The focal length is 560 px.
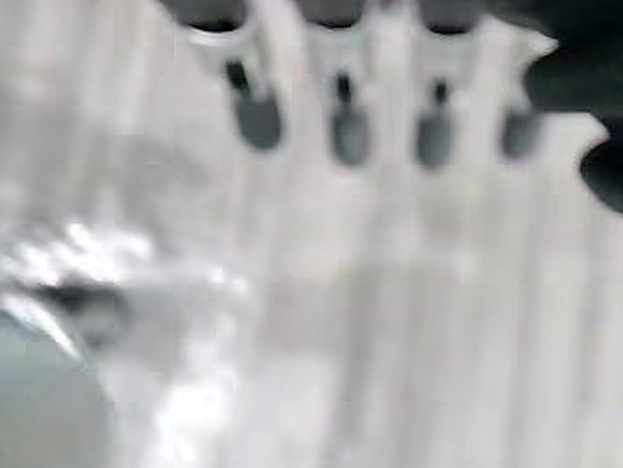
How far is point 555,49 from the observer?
2.78 inches

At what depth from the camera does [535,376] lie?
0.601 meters

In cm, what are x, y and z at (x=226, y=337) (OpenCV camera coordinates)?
(-7.8, 9.9, 53.7)

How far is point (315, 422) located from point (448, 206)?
267mm

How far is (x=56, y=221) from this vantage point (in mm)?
529

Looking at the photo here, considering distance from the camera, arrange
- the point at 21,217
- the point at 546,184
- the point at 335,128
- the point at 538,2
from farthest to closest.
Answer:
the point at 546,184 → the point at 21,217 → the point at 335,128 → the point at 538,2

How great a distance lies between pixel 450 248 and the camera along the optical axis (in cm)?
59.7

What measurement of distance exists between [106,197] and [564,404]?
52.9 centimetres

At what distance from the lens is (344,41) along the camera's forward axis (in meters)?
0.134

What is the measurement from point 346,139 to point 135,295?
0.387 m

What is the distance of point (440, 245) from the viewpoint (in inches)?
23.43

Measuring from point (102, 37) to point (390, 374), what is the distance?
425 millimetres

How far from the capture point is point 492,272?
1.983 ft

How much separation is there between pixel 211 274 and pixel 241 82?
1.337 ft

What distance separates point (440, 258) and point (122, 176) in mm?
325

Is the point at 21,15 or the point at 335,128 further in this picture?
the point at 21,15

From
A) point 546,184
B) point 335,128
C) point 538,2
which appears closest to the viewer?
point 538,2

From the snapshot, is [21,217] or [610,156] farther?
[21,217]

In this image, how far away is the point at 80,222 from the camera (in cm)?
53.1

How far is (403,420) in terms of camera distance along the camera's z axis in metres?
0.563

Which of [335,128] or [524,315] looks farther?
[524,315]

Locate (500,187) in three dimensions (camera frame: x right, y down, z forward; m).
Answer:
(0.214, -0.051, 0.618)

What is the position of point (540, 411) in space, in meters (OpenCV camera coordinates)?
(0.259, 0.200, 0.597)
